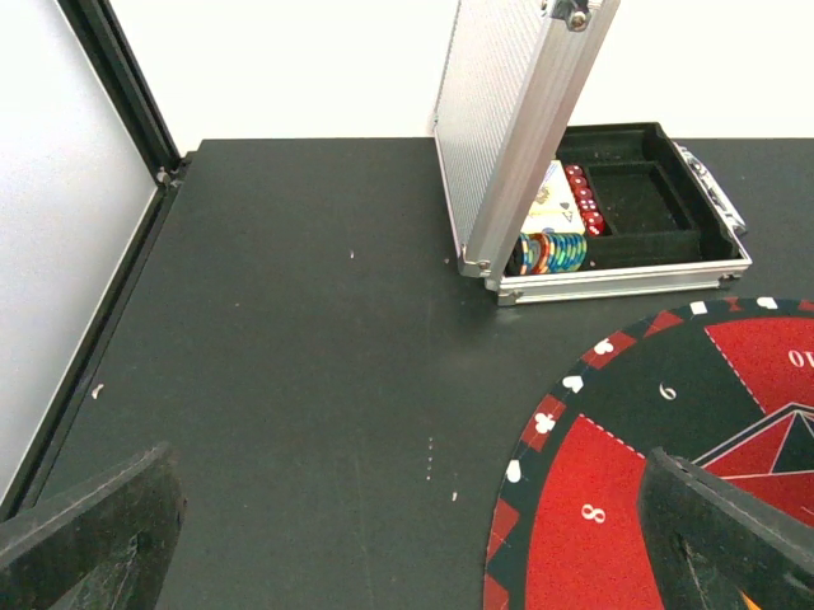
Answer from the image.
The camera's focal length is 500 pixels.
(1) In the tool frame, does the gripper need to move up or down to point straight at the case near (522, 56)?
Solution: up
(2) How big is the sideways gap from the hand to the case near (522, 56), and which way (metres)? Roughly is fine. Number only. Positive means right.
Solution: +0.06
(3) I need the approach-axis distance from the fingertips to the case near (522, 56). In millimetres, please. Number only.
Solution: 231
